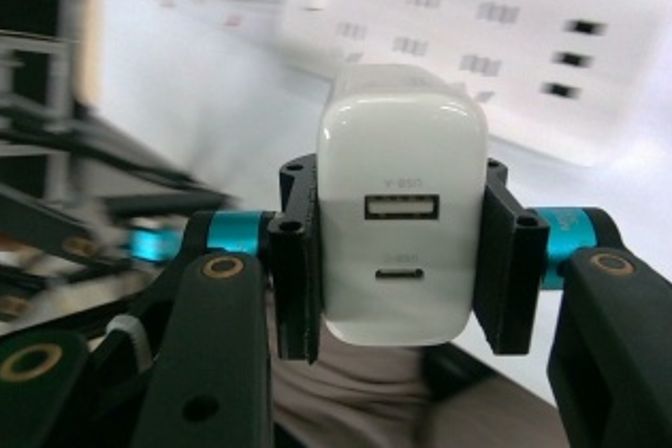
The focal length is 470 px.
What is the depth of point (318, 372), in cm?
51.5
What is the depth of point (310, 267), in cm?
8.4
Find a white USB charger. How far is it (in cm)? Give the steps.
Pixel: (404, 129)
Edge pixels: (321, 204), (481, 204)
Size in the image = 481 - 321 = 160 px
Real size: about 3.2 cm
Distance from the camera = focal length * real size / size in the image = 470 * 3.2 / 160 = 9.4 cm
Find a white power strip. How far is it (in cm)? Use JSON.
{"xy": [530, 24], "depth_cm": 21.4}
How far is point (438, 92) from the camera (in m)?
0.09
